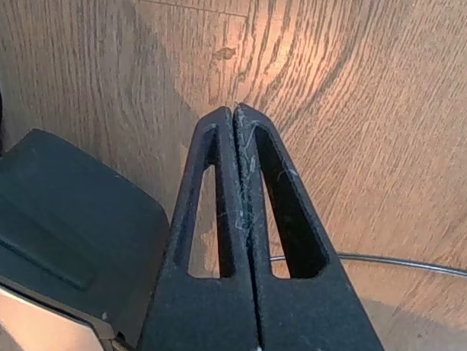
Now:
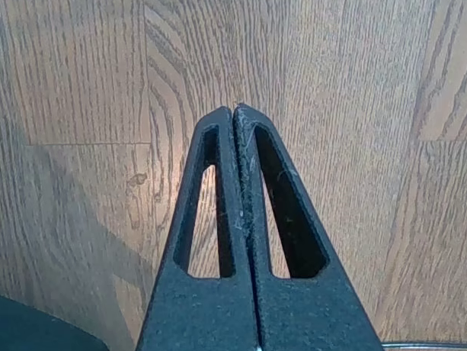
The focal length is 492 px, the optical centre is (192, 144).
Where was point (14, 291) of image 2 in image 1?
[83, 139]
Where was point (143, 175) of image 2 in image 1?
[231, 50]
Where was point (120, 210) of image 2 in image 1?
[200, 83]
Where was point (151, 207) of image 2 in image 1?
[233, 85]
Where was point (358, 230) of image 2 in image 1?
[452, 154]
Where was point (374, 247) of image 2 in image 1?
[464, 175]
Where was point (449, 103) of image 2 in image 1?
out of view
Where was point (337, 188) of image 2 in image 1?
[444, 105]
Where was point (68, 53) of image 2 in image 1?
out of view
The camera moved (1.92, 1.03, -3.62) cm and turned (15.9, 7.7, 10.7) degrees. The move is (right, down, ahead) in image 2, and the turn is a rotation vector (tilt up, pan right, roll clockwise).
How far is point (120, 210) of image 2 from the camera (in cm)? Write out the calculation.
In image 1: (200, 83)
Lens distortion: small
Corrected for the turn = (200, 83) rotated by (-15.9, -7.7, -10.7) degrees = (135, 226)
Disparity in y = 226 - 210 = 16 px
Pixels from centre = 226 - 144 = 82 px
Depth = (focal length * move down - pixels from centre * move ahead) / disparity = (492 * 1.03 - 82 * (-3.62)) / 16 = (506.76 - (-296.84)) / 16 = 803.6 / 16 = 50.2 cm
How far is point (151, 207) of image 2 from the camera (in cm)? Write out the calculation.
In image 1: (233, 85)
Lens distortion: small
Corrected for the turn = (233, 85) rotated by (-15.9, -7.7, -10.7) degrees = (168, 221)
Disparity in x = 168 - 151 = 17 px
Pixels from centre = 168 - 192 = -24 px
Depth = (focal length * move right - pixels from centre * move ahead) / disparity = (492 * 1.92 - (-24) * (-3.62)) / 17 = (944.64 - 86.88) / 17 = 857.76 / 17 = 50.5 cm
